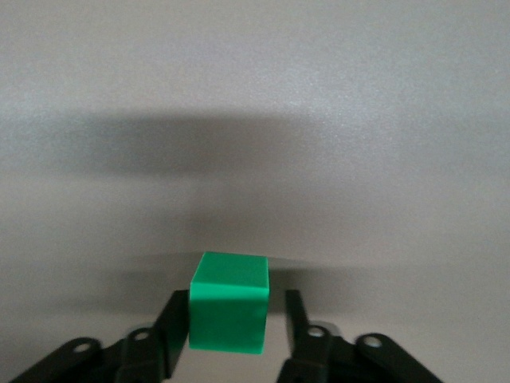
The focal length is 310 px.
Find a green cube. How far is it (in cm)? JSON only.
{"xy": [229, 308], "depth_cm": 13.5}
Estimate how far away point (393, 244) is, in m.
0.160
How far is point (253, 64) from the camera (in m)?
0.142
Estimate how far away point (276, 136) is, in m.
0.149
